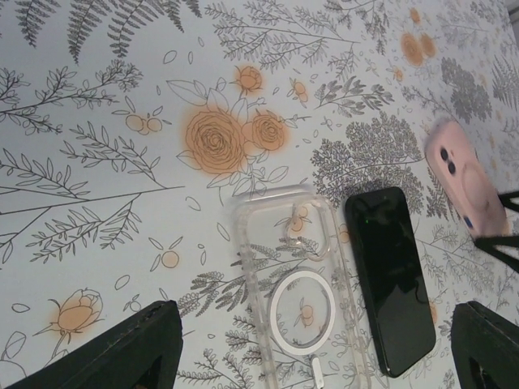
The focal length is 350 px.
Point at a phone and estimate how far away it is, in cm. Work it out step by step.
Location: (377, 214)
Edge pixels: (372, 192), (410, 367)
Size in the image = √((410 − 372)² + (367 − 192)²) = 179 px
True size ≈ 14.6 cm
Distance from the camera = focal length × true size ÷ size in the image = 350 × 14.6 ÷ 179 = 28.5 cm
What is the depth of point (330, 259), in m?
0.261
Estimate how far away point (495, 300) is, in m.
0.408
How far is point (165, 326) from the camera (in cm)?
8.5
